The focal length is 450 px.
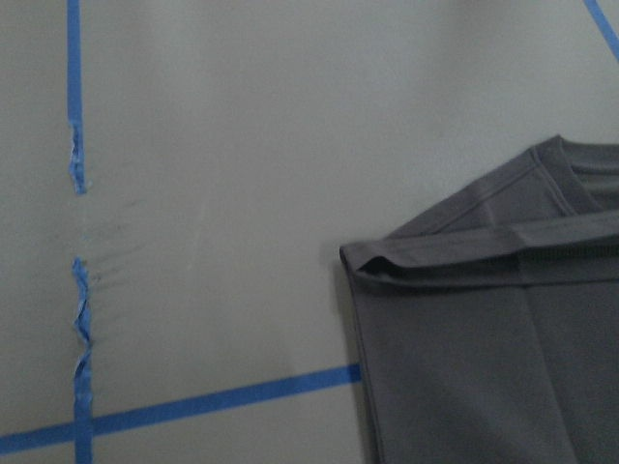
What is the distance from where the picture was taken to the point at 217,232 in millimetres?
282

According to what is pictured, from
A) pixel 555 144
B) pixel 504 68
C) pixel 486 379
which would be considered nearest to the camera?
pixel 486 379

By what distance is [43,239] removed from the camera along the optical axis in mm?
280

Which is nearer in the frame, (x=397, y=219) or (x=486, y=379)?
(x=486, y=379)

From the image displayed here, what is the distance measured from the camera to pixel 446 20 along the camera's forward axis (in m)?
0.344

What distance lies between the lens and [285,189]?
29.3 centimetres

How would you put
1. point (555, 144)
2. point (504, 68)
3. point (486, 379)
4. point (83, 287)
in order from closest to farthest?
point (486, 379), point (83, 287), point (555, 144), point (504, 68)

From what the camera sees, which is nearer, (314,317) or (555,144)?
(314,317)

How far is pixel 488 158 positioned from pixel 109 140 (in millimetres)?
256

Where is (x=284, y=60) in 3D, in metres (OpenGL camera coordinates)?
(-0.018, 0.128, -0.331)

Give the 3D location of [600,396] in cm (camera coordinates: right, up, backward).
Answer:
(15.8, -8.8, -24.4)

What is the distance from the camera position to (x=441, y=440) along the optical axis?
237 millimetres

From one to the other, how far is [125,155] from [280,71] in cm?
12.4

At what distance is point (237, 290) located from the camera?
269 mm

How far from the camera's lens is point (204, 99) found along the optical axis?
318 millimetres

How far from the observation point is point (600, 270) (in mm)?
270

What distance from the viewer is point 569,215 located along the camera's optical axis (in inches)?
11.21

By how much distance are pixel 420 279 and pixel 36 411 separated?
228 millimetres

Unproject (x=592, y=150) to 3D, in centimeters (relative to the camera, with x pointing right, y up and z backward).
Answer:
(19.0, 5.7, -30.2)

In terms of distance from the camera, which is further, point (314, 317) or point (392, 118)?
point (392, 118)

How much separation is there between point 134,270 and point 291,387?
117 mm

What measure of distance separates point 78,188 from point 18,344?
0.101m

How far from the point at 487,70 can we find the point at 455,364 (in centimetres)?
21.3
